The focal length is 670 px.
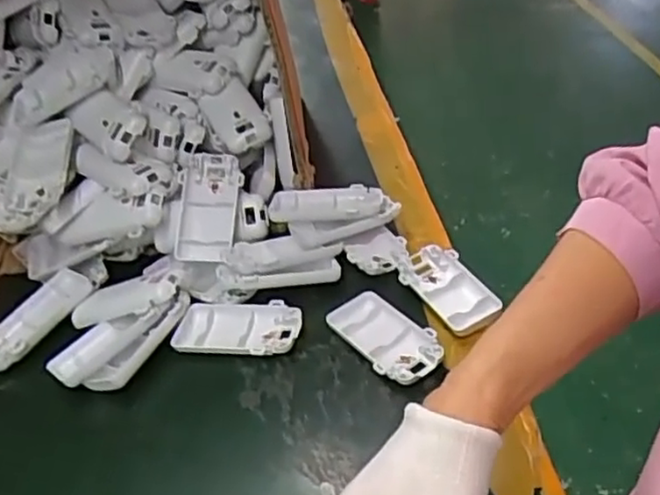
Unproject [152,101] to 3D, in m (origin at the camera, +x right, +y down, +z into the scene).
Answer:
(-0.150, -0.127, 0.634)

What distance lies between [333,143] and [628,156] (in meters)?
0.403

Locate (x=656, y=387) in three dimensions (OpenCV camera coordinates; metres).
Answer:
(0.604, 0.260, 1.162)

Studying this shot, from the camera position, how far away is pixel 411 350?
49.0 centimetres

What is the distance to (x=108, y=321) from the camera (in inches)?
21.83

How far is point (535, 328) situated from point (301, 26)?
75.6 cm

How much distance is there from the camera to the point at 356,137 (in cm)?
74.9

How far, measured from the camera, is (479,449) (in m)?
0.305

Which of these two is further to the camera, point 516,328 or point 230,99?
point 230,99

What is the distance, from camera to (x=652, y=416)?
1.157 meters

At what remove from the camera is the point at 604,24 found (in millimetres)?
2320

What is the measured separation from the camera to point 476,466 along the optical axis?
0.996 feet

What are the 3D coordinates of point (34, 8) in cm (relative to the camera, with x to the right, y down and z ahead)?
(-25.4, -20.9, 66.2)

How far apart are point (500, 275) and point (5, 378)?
1.202m

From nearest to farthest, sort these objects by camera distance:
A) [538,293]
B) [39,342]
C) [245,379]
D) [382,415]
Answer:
[538,293], [382,415], [245,379], [39,342]

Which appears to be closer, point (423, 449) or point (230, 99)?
point (423, 449)

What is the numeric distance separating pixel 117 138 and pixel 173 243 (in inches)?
3.65

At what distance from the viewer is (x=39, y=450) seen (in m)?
0.490

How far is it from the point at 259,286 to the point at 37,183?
199mm

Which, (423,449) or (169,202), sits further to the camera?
(169,202)

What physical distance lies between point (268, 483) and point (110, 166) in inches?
11.75

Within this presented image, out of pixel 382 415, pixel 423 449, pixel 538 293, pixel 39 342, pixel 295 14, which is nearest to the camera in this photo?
pixel 423 449

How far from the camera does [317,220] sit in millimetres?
581
